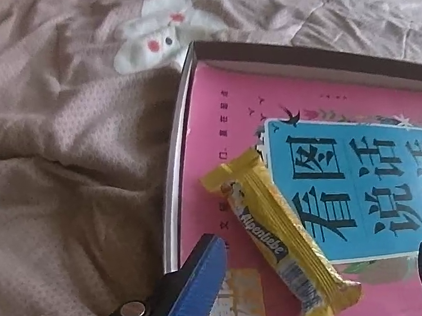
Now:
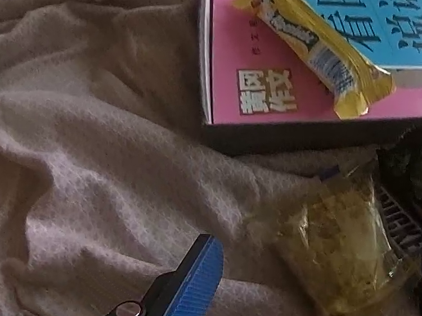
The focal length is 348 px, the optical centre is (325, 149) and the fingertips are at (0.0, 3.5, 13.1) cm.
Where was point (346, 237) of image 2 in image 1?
out of view
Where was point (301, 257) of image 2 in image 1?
out of view
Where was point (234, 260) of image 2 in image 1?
out of view
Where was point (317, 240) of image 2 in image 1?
out of view
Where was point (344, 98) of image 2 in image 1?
[310, 314]
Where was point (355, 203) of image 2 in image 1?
out of view
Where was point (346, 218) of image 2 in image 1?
out of view
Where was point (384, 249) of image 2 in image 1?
out of view
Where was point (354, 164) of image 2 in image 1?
out of view
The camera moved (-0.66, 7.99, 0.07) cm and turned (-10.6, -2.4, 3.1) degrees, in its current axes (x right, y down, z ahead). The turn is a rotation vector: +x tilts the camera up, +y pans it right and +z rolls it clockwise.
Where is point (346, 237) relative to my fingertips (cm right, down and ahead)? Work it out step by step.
Same point in image 1: out of view, so can't triangulate
Depth ≈ 12.8 cm
Right of the camera = (x - centre x) * depth / focal length = (346 - 325) * 12.8 / 348 = 0.8 cm
Down from the camera = (y - centre y) * depth / focal length = (237 - 149) * 12.8 / 348 = 3.2 cm
Offset = (right, down, depth) - fingertips = (0.8, 3.2, 12.8) - (0.0, 3.5, 13.1) = (0.8, -0.3, -0.3) cm
Would closing now pinch that exact spot? yes
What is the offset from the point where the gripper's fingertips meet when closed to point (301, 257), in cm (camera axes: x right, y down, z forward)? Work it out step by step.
Same point in image 1: out of view, so can't triangulate
Depth ≈ 12.7 cm
Right of the camera ≈ -0.9 cm
Down from the camera ≈ 4.1 cm
Offset = (right, down, depth) - fingertips = (-0.9, 4.1, 12.7) - (0.0, 3.5, 13.1) = (-0.9, 0.6, -0.4) cm
Would closing now pinch that exact spot? yes
